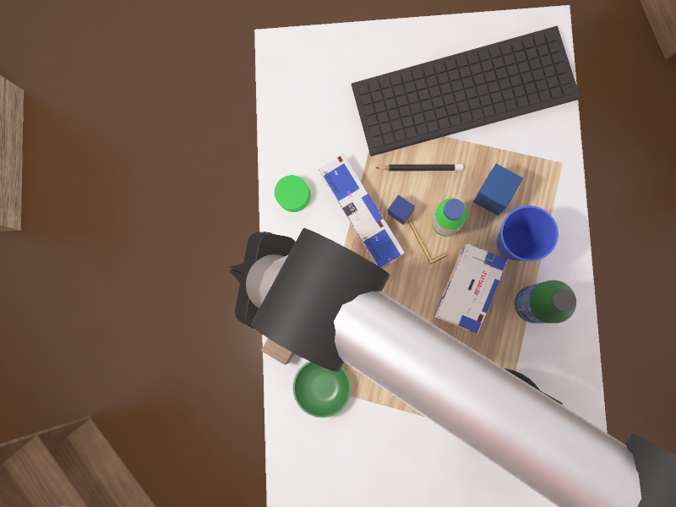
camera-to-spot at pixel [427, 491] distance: 98.5 cm
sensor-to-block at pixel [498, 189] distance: 95.4 cm
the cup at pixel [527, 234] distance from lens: 101.2 cm
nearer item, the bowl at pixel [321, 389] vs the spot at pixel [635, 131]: The bowl at pixel [321, 389]
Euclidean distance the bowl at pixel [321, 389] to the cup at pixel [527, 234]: 42.2 cm
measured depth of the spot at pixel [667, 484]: 49.8 cm
